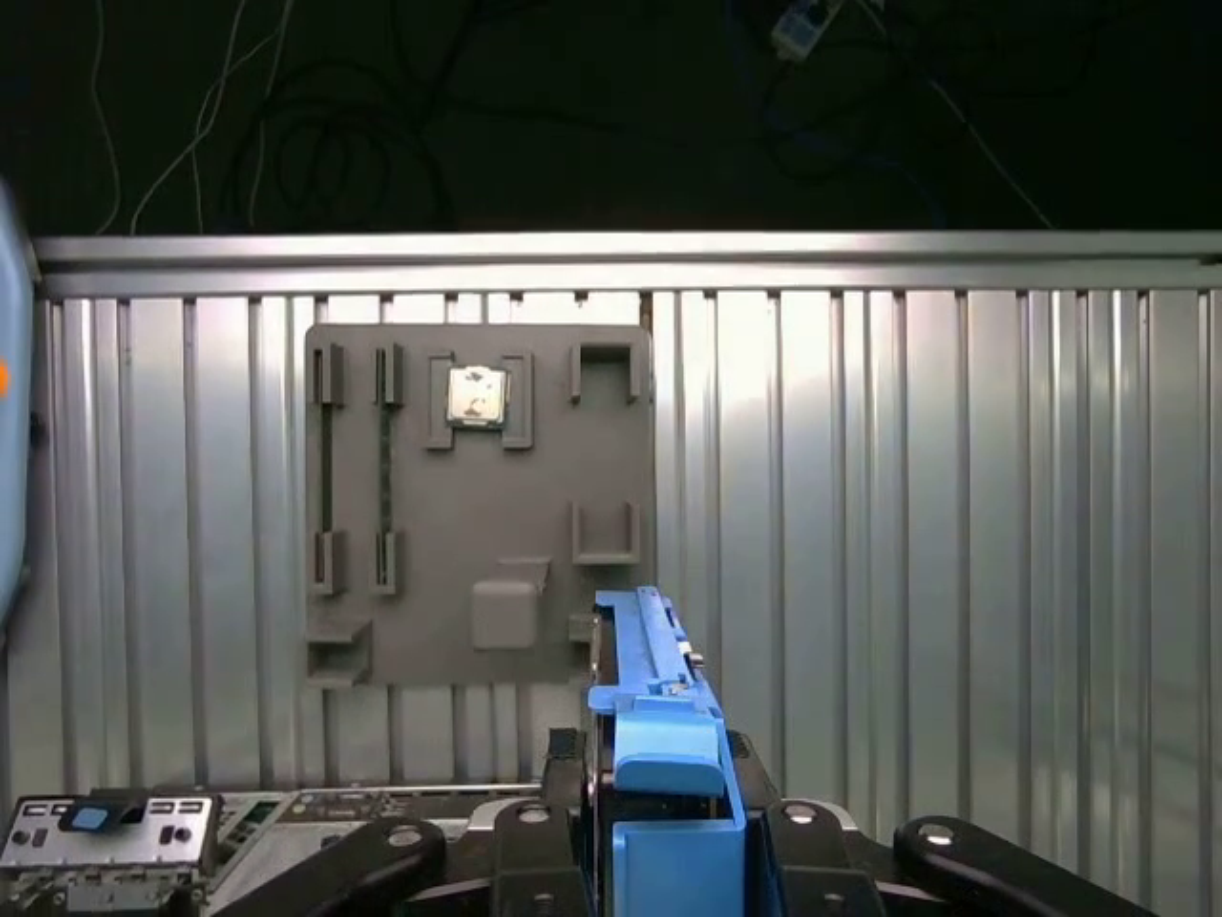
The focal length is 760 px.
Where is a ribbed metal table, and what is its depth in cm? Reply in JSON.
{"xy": [915, 497], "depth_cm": 46.9}
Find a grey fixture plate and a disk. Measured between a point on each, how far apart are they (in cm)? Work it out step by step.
Grey fixture plate: at (480, 497), depth ≈ 45.3 cm
Disk: at (653, 736), depth ≈ 12.2 cm
Gap in the image plane ≈ 8.9 cm
Depth gap = 45.3 − 12.2 = 33.1 cm
Total distance = √(gap in the image plane² + depth gap²) = √(8.9² + 33.1²) = 34.3 cm
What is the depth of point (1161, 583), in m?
0.475
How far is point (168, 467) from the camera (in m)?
0.454
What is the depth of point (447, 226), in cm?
125.9
